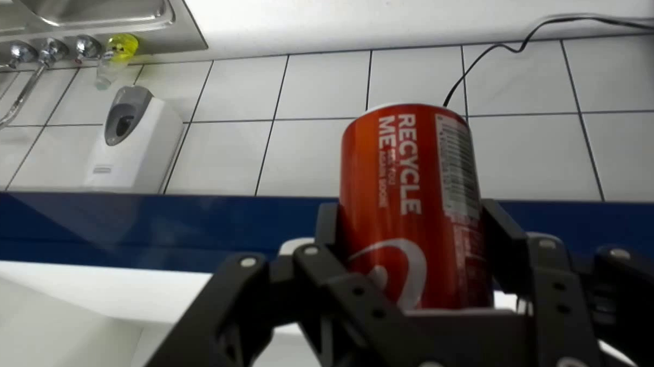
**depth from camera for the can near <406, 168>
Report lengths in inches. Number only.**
5

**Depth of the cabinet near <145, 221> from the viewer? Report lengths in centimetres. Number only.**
37

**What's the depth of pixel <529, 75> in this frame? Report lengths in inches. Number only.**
31

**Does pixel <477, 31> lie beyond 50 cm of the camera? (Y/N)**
Y

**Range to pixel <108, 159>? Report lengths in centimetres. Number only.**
77

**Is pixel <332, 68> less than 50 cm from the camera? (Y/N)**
N

